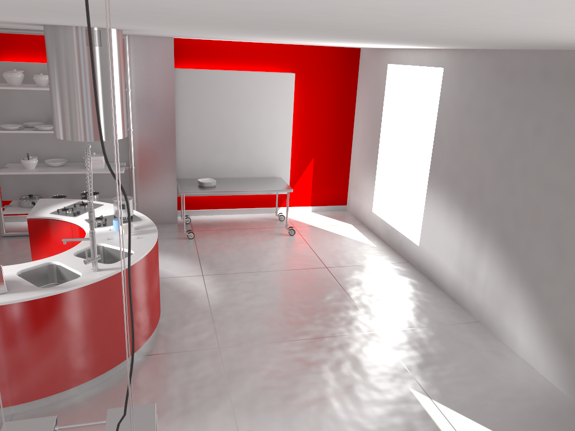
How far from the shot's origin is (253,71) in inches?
280

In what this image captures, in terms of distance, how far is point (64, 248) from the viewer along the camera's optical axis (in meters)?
4.82

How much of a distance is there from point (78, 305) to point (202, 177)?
4.01 meters

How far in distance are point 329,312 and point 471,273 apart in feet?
4.94

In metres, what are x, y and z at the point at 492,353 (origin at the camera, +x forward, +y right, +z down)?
(4.47, 1.84, 1.24)

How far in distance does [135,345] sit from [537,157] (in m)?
3.67

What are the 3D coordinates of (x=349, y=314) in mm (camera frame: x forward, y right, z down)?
(5019, 625, 999)

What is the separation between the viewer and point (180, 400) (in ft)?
12.1

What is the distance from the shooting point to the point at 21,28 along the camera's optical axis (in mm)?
5796

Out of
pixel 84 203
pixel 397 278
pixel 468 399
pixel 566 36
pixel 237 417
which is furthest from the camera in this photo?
pixel 397 278

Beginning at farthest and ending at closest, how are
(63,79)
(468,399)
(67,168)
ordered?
1. (67,168)
2. (63,79)
3. (468,399)

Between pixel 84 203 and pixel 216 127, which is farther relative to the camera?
pixel 216 127

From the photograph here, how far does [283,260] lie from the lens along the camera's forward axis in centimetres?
624

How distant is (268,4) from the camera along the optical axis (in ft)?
4.55

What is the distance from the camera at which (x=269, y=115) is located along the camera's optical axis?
7.26 meters

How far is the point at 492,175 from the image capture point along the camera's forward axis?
4.73 m

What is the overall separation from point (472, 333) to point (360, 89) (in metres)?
4.24

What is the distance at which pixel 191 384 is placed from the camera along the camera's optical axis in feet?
12.7

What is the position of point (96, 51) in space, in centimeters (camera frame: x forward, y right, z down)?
(419, -161, -138)

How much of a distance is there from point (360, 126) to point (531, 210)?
12.6 feet

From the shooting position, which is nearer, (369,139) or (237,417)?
(237,417)

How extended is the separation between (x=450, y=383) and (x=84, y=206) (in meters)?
3.81
